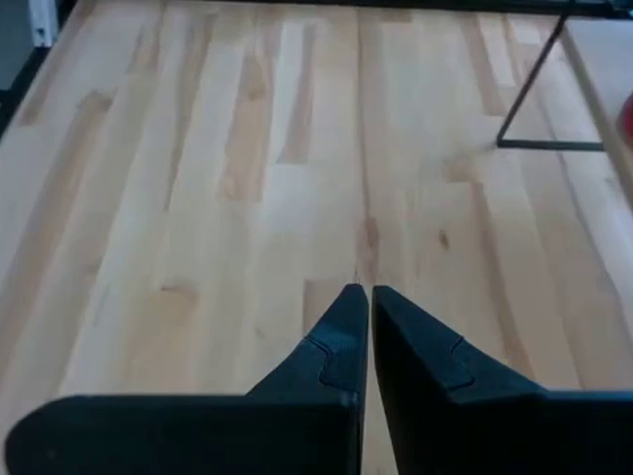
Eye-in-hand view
Input: How much distance separates the camera from the point at x=252, y=376, in cm?
Output: approx. 33.2 centimetres
Input: What's the distance from my viewpoint to the point at x=566, y=218, in cm?
Output: approx. 40.6 centimetres
Input: Say the depth of the point at x=575, y=351. [cm]
Output: approx. 33.9 centimetres
Input: How far does the point at x=41, y=33 lie from the point of view of this shot, in cm?
Output: approx. 53.3 centimetres
Input: What's the depth of the point at x=86, y=161 in this frame, in cm?
Output: approx. 44.1 centimetres
Input: If you measured straight from the point at x=566, y=218 to the point at x=575, y=351 with a ruler, what would you get, in cm?
Output: approx. 13.4 centimetres
Input: Tell me the distance from the camera to the point at x=410, y=178. [cm]
Output: approx. 43.0 centimetres
Input: Camera distance of the point at x=322, y=222, in cm?
Output: approx. 40.4 centimetres
